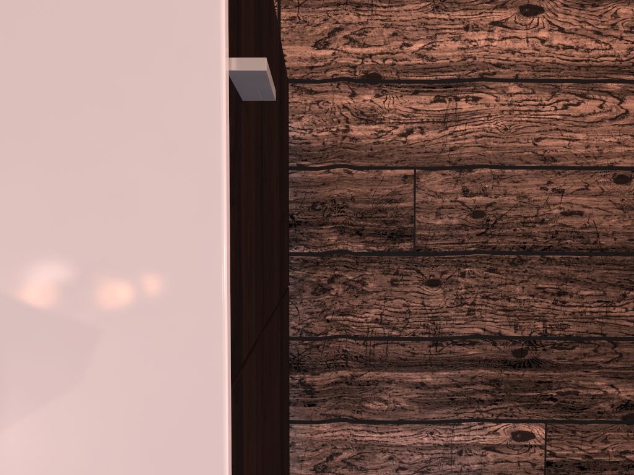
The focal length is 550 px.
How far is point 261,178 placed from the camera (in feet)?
1.67

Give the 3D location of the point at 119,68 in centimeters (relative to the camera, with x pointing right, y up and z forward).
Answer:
(-11, 10, 29)

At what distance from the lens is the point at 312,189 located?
1.23 meters

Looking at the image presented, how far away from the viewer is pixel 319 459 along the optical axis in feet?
4.17

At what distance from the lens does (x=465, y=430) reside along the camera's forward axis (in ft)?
4.14

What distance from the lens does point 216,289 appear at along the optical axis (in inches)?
11.6

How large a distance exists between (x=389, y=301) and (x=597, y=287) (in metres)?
0.47

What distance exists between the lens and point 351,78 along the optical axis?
4.02 ft

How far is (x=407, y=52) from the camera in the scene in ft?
4.02

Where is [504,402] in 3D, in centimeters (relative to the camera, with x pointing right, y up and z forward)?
(43, -33, 126)

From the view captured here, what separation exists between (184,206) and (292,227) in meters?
0.94

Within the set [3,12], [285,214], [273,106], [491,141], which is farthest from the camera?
[491,141]

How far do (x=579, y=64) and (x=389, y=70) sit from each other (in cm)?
43

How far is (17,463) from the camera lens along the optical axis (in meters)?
0.30

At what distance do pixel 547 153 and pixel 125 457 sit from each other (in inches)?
45.8

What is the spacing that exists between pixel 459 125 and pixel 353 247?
1.19ft

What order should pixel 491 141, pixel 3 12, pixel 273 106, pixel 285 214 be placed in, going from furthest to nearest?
1. pixel 491 141
2. pixel 285 214
3. pixel 273 106
4. pixel 3 12

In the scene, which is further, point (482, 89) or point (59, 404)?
point (482, 89)

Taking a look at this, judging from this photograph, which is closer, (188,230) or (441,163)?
(188,230)

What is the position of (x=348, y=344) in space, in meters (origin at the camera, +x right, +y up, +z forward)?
(0.07, -0.19, 1.24)

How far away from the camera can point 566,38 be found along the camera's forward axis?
1226 millimetres

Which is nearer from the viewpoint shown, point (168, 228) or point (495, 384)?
point (168, 228)

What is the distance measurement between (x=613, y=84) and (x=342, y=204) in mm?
661
